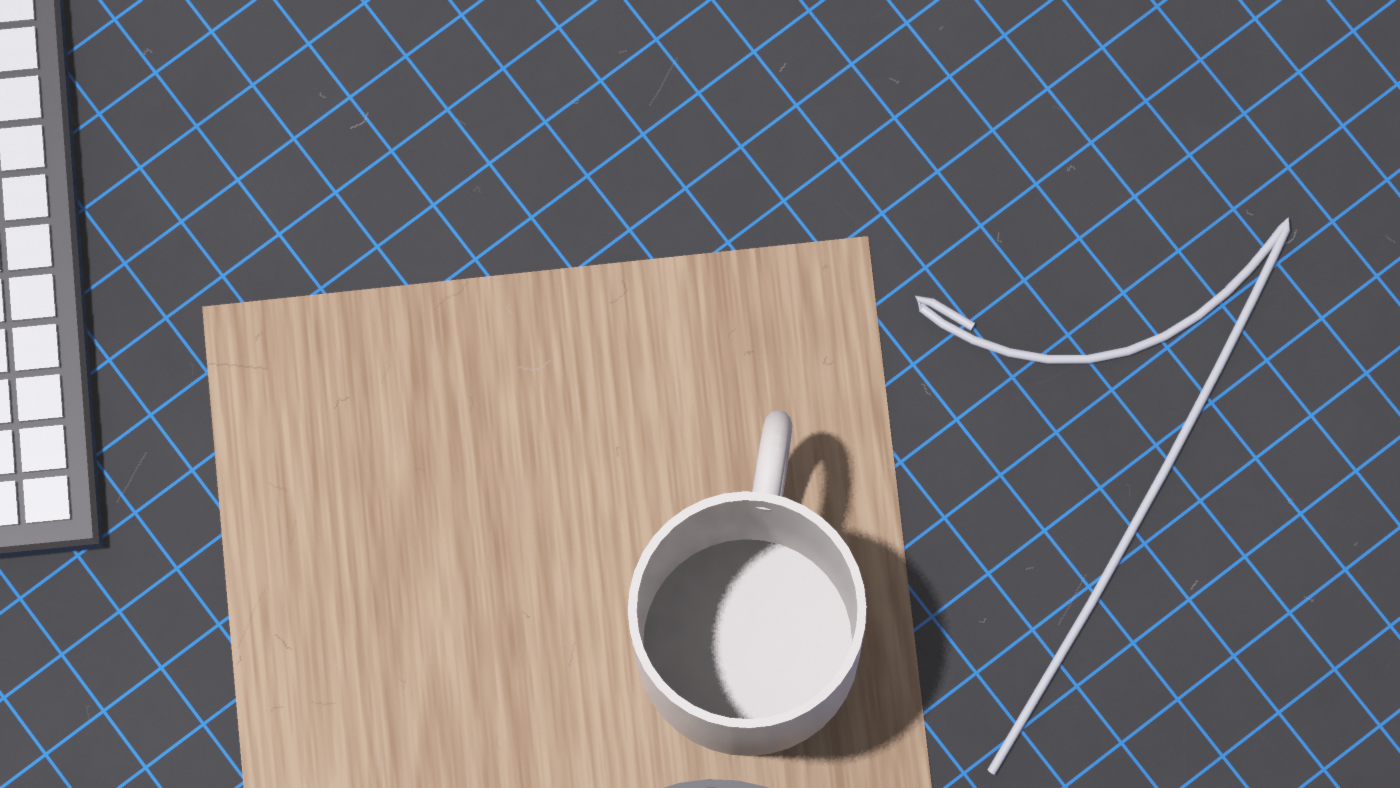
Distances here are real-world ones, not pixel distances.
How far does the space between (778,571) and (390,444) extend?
0.497ft

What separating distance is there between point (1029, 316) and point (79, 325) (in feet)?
1.155

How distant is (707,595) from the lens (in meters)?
1.596

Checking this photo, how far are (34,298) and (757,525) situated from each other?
0.925 feet

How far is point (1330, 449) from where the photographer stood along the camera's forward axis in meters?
1.608

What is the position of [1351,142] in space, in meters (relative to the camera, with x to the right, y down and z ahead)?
(0.244, -0.094, 1.629)

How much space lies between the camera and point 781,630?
1593mm

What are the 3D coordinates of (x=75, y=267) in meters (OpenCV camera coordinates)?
(-0.231, -0.047, 1.613)

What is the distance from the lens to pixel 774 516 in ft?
5.046

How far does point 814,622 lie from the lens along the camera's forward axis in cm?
159.3

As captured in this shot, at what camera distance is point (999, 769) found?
158.8 centimetres

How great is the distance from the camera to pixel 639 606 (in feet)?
5.019

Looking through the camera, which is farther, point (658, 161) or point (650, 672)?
point (658, 161)

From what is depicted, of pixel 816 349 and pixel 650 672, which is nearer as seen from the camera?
pixel 650 672

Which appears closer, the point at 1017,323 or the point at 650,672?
the point at 650,672

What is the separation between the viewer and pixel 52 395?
5.251ft

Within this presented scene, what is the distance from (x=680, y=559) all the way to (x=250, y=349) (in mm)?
180

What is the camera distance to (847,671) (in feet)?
4.920

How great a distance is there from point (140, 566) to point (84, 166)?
0.504 feet

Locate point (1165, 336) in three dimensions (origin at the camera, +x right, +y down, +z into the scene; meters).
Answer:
(0.173, -0.021, 1.613)

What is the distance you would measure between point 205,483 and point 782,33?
27.4 cm
